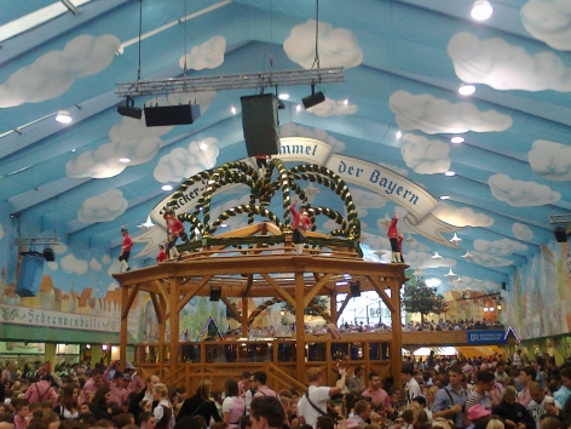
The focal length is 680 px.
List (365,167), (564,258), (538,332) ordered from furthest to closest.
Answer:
1. (538,332)
2. (564,258)
3. (365,167)

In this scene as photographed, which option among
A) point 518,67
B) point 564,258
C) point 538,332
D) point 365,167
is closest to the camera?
point 518,67

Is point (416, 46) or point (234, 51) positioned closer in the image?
point (416, 46)

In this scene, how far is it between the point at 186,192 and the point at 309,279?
17.6ft

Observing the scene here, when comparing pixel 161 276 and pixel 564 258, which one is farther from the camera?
pixel 564 258

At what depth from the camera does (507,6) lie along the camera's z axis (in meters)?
12.6

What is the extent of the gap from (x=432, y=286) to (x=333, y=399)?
105ft

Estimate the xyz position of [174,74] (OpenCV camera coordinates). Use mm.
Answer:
(-3157, -3987, 19322)

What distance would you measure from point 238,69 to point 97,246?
39.7 feet

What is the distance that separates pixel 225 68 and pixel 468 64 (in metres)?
8.52

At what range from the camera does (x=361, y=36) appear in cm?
1522

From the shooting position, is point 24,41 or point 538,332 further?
point 538,332

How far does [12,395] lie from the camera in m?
11.0

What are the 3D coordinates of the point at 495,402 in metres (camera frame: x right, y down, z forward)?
(2.25, 2.02, 7.23)

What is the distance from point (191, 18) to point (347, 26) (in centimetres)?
438

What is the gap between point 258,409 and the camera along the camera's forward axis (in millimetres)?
3844

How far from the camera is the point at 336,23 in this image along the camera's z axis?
14565 mm

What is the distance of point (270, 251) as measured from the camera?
14301mm

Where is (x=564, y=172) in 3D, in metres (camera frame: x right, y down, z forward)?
(6.82, -1.02, 16.49)

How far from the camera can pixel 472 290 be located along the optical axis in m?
40.1

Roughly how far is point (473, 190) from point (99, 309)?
1581cm

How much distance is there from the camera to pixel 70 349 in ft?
92.1

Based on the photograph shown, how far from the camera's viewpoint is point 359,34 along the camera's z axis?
1519 cm
